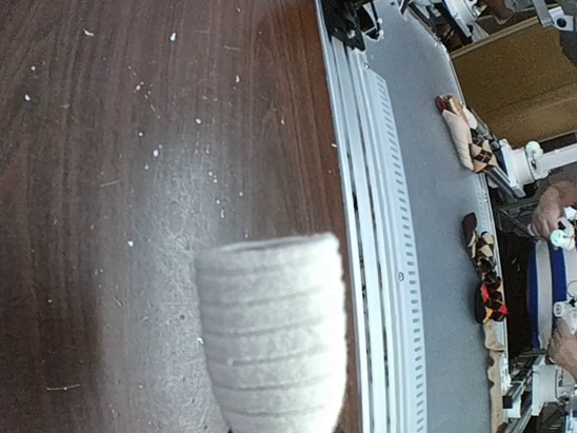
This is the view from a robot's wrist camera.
Query: please estimate depth for the surface at (497,51)
Result: The camera sees the surface at (497,51) at a depth of 229.5 cm.
Query: How far off is the surface at (205,176) from whoever took this picture?
Result: Along the camera's viewing axis, the surface at (205,176) is 23.8 cm out.
Query: How far back from the lens is the surface at (408,273)?
Result: The z-distance from the camera to the surface at (408,273) is 38.8 cm.
Query: What's the depth to the surface at (313,31)?
Result: The distance between the lens and the surface at (313,31) is 38.8 cm.
